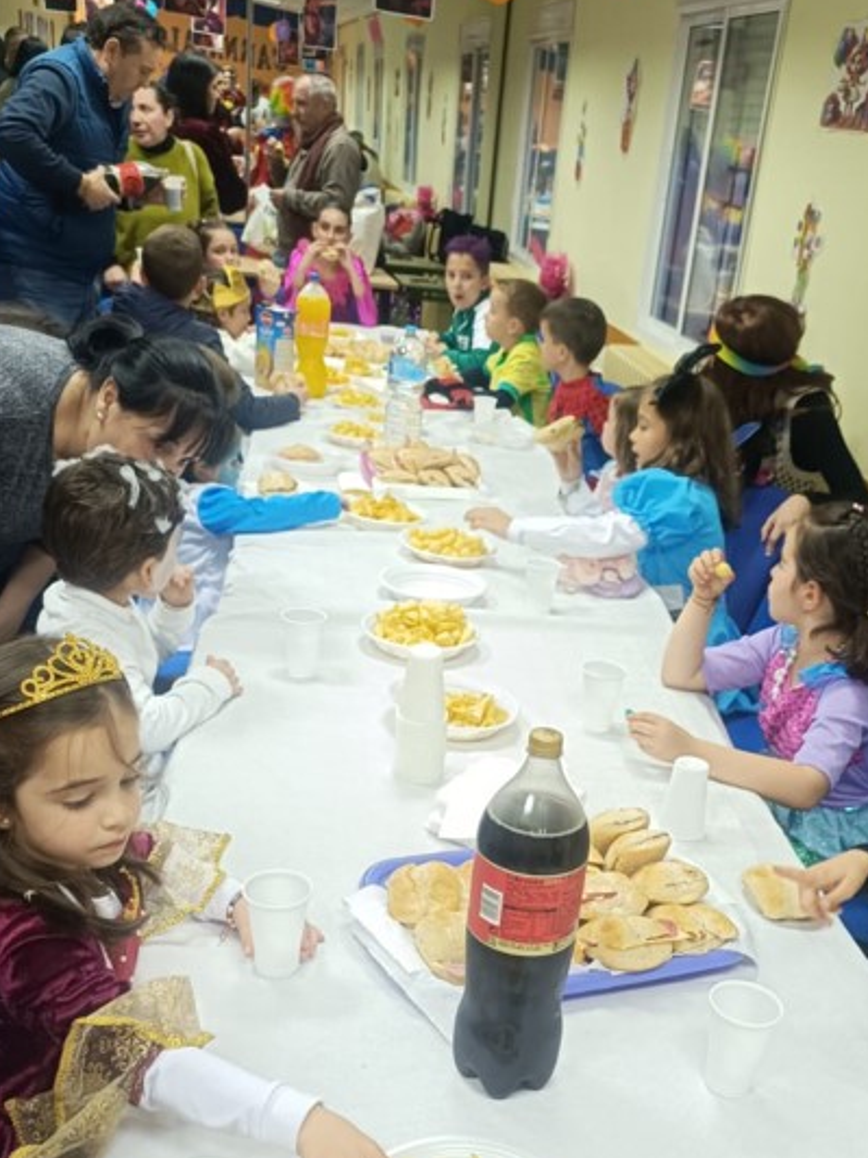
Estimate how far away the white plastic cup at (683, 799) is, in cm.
168.4
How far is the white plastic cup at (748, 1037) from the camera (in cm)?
119.9
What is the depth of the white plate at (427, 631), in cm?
218.0
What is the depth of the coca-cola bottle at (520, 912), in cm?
109.6
